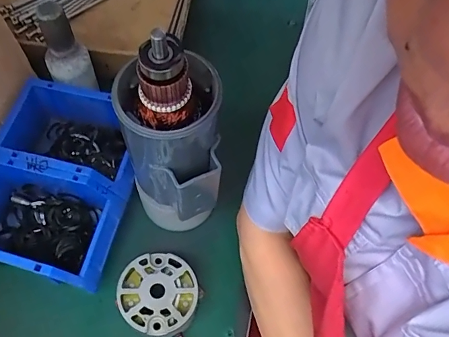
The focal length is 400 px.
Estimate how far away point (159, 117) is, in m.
0.313
